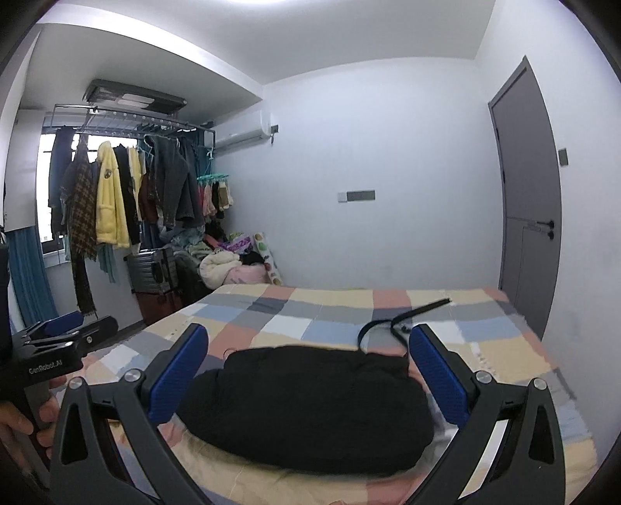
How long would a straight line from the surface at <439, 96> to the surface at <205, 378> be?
approx. 2.51 m

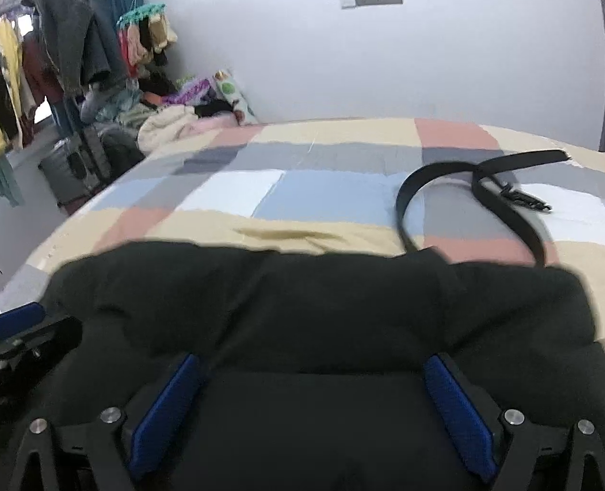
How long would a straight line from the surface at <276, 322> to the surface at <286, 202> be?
approx. 0.35 m

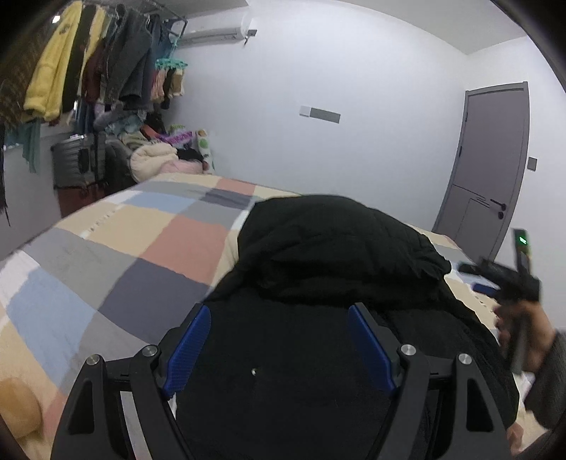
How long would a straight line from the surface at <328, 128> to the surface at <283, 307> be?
approx. 1.77 m

